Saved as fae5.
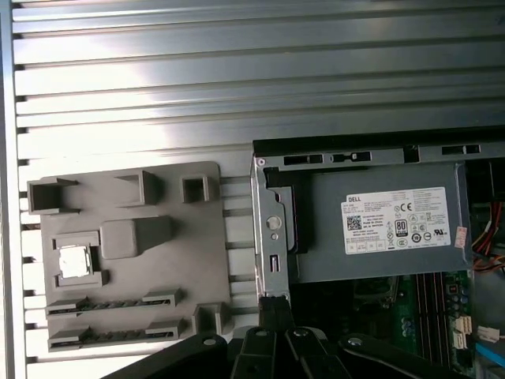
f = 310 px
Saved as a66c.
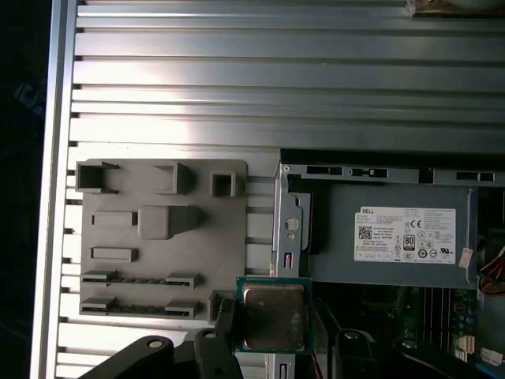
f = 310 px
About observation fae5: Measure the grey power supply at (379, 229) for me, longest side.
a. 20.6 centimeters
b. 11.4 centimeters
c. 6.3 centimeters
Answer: b.
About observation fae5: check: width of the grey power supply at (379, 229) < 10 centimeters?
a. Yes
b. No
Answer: a.
